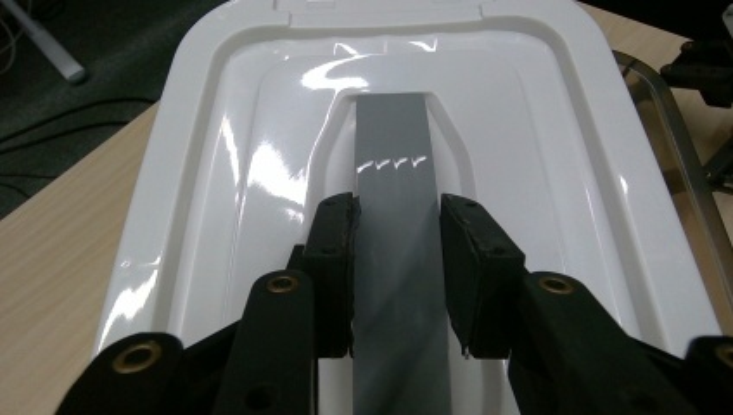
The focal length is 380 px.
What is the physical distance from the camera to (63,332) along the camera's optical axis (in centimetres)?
29.0

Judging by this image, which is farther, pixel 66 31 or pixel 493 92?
pixel 66 31

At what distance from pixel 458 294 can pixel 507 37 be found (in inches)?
4.73

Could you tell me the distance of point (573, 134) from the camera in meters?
0.126

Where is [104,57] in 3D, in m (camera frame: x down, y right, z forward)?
(-0.576, -1.006, 1.428)

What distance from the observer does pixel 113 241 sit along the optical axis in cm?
32.5

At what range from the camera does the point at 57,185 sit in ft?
1.175

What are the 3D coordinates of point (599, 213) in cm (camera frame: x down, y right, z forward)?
(0.2, 6.7, 10.7)

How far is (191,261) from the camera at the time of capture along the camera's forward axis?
106mm

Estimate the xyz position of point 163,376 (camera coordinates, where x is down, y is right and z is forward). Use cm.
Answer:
(2.3, -2.8, 5.1)

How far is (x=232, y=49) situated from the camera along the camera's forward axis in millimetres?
153

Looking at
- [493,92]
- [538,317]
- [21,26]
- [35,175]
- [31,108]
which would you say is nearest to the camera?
[538,317]

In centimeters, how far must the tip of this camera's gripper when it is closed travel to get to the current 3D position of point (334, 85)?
6.4

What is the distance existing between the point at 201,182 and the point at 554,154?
115 mm

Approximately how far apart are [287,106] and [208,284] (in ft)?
0.230

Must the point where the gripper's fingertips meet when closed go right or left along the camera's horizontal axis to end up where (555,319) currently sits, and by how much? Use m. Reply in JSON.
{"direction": "right", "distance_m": 0.021}

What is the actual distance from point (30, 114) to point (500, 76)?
67.66 inches

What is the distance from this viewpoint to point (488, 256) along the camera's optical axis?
0.233 feet

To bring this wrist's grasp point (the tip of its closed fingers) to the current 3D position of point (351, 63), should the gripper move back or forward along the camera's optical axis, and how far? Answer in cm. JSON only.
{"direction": "forward", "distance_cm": 3.3}

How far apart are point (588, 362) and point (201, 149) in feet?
0.405

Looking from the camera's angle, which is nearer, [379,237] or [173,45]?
[379,237]

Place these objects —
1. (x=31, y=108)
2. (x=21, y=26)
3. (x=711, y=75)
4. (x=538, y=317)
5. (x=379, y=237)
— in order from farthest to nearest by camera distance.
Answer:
(x=21, y=26), (x=31, y=108), (x=711, y=75), (x=379, y=237), (x=538, y=317)

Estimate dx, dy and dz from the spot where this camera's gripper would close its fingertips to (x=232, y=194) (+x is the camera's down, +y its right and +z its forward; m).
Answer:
(-0.012, -0.052, 0.005)

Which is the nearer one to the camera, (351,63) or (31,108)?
(351,63)

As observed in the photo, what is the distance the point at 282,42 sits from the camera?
157 mm

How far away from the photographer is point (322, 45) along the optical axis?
6.04 inches

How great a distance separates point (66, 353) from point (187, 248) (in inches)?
10.49
